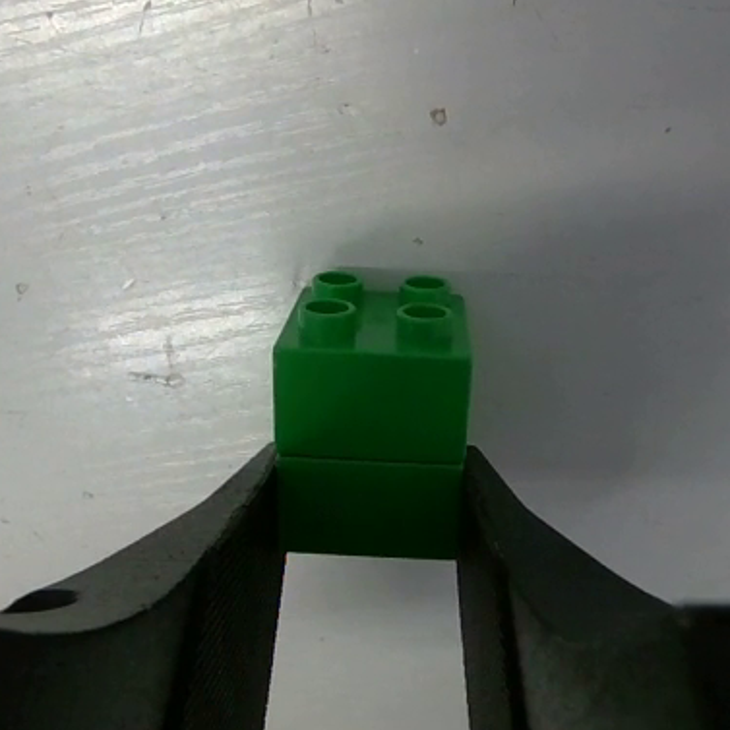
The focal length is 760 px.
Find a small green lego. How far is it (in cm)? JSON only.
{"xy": [372, 368], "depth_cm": 11.9}
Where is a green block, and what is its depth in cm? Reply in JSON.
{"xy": [341, 508], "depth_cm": 12.9}
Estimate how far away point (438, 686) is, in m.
0.19
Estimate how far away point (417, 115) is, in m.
0.13
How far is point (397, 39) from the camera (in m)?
0.13
